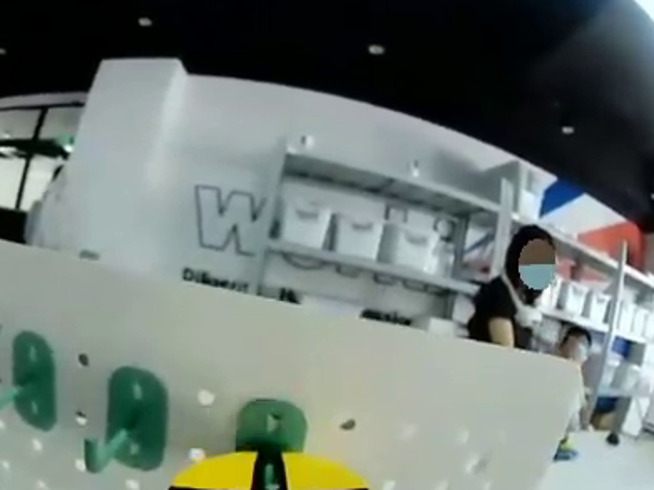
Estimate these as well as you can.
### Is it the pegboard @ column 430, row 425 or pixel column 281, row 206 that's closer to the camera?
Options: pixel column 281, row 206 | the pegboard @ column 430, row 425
the pegboard @ column 430, row 425

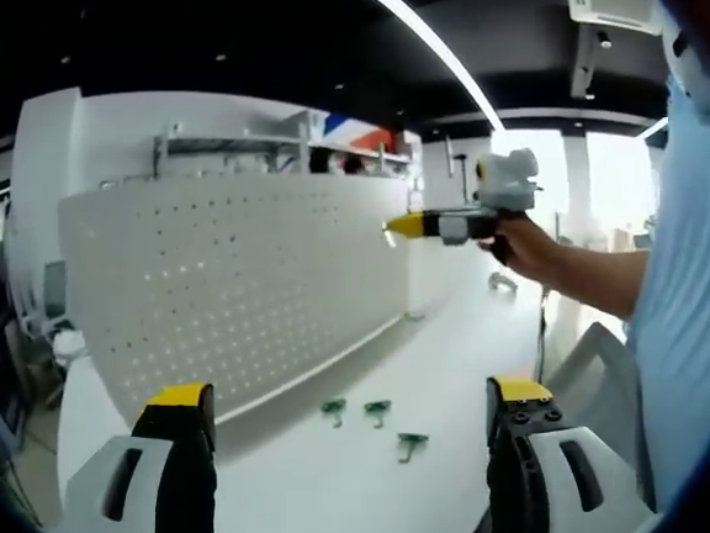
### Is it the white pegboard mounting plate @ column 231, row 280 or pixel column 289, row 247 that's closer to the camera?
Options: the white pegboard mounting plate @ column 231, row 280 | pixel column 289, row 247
the white pegboard mounting plate @ column 231, row 280

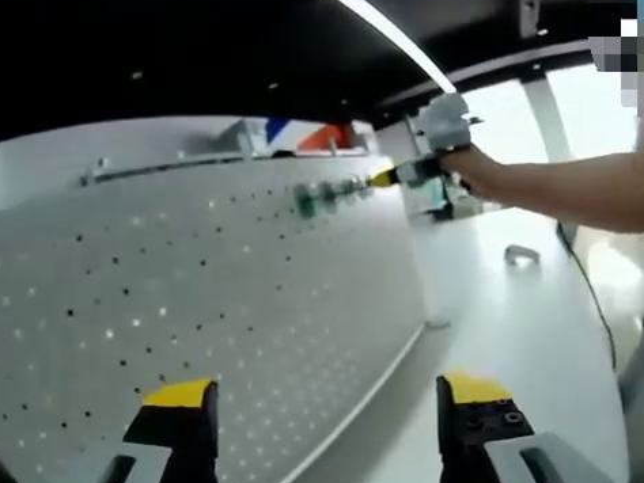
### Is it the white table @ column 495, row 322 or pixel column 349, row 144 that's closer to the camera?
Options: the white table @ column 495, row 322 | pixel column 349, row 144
the white table @ column 495, row 322

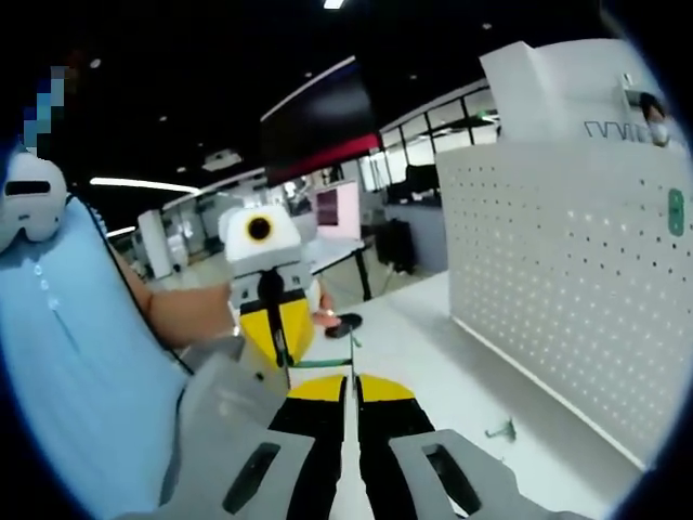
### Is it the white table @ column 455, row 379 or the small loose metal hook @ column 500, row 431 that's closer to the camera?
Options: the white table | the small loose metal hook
the small loose metal hook

